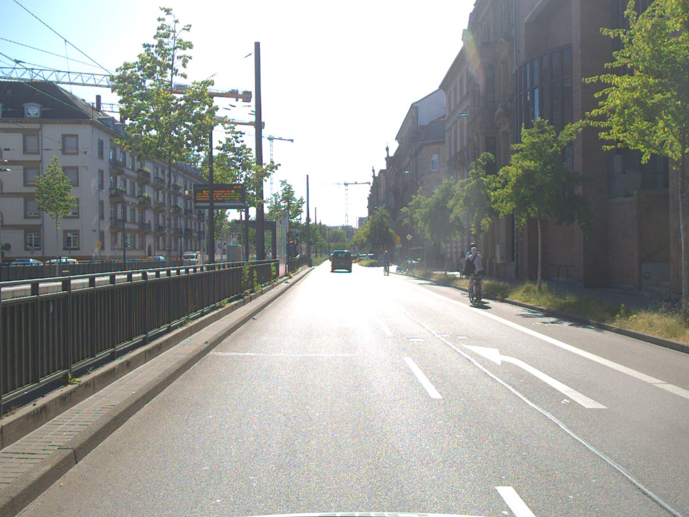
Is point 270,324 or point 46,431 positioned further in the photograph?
point 270,324

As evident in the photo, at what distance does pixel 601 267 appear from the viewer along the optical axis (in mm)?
27590

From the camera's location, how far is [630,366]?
1009 centimetres

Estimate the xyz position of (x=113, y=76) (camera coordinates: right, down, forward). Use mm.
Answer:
(-4329, -3234, 12938)

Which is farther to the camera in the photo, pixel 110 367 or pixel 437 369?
pixel 437 369

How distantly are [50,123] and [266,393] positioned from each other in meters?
71.9

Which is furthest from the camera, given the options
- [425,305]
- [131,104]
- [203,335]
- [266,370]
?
[425,305]

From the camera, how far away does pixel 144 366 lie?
8679 millimetres

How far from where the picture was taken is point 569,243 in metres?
33.2

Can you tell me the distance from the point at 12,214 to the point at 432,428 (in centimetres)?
7421

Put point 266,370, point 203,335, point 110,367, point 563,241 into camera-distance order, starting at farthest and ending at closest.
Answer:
point 563,241, point 203,335, point 266,370, point 110,367

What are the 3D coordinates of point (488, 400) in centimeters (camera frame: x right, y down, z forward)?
(156, 146, 753)

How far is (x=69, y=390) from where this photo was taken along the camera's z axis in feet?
20.6

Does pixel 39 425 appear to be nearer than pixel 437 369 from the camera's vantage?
Yes

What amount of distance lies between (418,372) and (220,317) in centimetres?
649

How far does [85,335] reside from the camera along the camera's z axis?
22.5 ft

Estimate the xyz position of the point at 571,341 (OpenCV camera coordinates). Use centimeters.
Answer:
(420, 146, 1290)

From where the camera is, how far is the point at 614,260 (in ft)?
91.1

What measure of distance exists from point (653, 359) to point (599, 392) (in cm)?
315

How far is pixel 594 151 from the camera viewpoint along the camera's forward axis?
92.7 feet

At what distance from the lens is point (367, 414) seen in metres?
6.83

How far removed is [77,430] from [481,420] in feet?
11.8

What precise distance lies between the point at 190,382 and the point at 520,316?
38.1 feet
